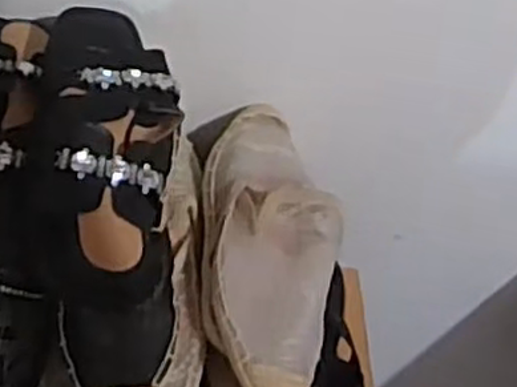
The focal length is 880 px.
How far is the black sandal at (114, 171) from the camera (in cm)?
68.1
